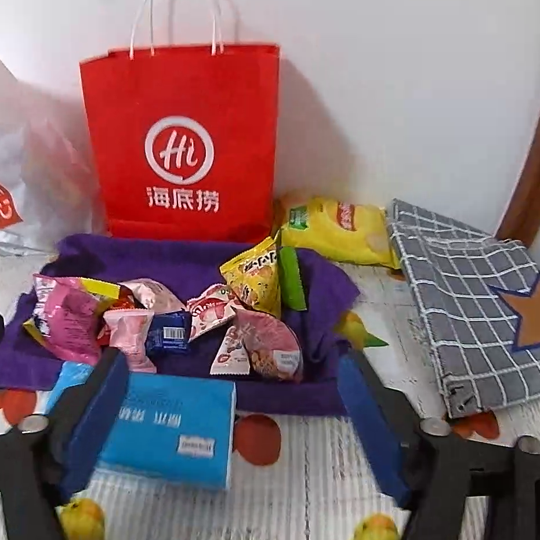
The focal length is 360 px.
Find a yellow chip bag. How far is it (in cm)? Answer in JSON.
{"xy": [251, 273], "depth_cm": 37.1}
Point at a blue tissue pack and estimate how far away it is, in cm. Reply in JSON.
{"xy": [174, 425], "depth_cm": 24.3}
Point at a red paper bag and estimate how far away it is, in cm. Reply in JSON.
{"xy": [180, 122], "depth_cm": 37.7}
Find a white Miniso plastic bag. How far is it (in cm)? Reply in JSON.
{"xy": [13, 179], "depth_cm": 38.7}
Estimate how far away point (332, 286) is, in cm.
41.1
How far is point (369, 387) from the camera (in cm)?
8.7
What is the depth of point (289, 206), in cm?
50.2
